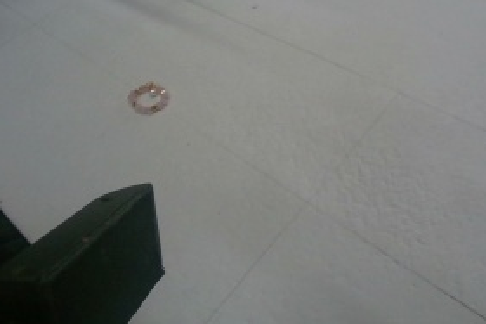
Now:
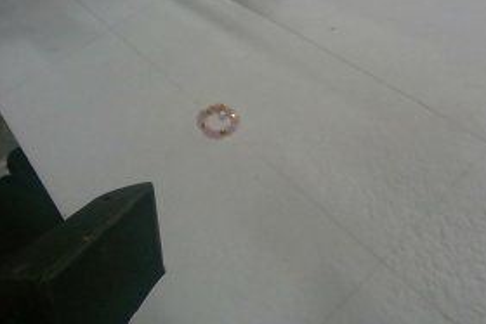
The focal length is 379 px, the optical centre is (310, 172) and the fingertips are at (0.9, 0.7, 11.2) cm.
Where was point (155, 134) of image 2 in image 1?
[87, 117]
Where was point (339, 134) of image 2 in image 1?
[264, 98]
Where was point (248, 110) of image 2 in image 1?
[178, 86]
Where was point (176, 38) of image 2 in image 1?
[102, 28]
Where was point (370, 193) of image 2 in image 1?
[294, 145]
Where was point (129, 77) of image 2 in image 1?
[57, 67]
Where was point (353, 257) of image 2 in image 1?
[281, 201]
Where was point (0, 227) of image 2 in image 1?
out of view
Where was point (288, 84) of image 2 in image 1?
[215, 59]
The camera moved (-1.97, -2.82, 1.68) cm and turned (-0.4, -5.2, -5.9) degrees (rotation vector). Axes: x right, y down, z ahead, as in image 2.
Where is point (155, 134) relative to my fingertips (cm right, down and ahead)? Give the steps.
Match in image 1: (87, 117)
Lens distortion: small
Corrected for the turn = (87, 117) rotated by (0.4, 5.2, 5.9) degrees = (137, 97)
Parallax in y = 97 - 134 = -37 px
Pixels from centre = 97 - 172 = -75 px
Depth = (focal length * move down - pixels from centre * move ahead) / parallax = (379 * (-2.82) - (-75) * 1.68) / (-37) = (-1068.78 - (-126)) / (-37) = -942.78 / (-37) = 25.5 cm
Right of the camera = (x - centre x) * depth / focal length = (155 - 310) * 25.5 / 379 = -10.4 cm
Down from the camera = (y - centre y) * depth / focal length = (134 - 172) * 25.5 / 379 = -2.6 cm
From the fingertips = (right, down, depth) - fingertips = (-10.4, -2.6, 25.5) - (0.9, 0.7, 11.2) = (-11.3, -3.3, 14.3) cm
Between the fingers? no
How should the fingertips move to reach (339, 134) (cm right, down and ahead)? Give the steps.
Match in image 1: (264, 98)
Lens distortion: small
Corrected for the turn = (264, 98) rotated by (0.4, 5.2, 5.9) degrees = (306, 93)
Parallax in y = 93 - 134 = -41 px
Pixels from centre = 93 - 172 = -79 px
Depth = (focal length * move down - pixels from centre * move ahead) / parallax = (379 * (-2.82) - (-79) * 1.68) / (-41) = (-1068.78 - (-132.72)) / (-41) = -936.06 / (-41) = 22.8 cm
Right of the camera = (x - centre x) * depth / focal length = (339 - 310) * 22.8 / 379 = 1.7 cm
Down from the camera = (y - centre y) * depth / focal length = (134 - 172) * 22.8 / 379 = -2.3 cm
From the fingertips = (right, down, depth) - fingertips = (1.7, -2.3, 22.8) - (0.9, 0.7, 11.2) = (0.8, -3.0, 11.6) cm
Between the fingers? no
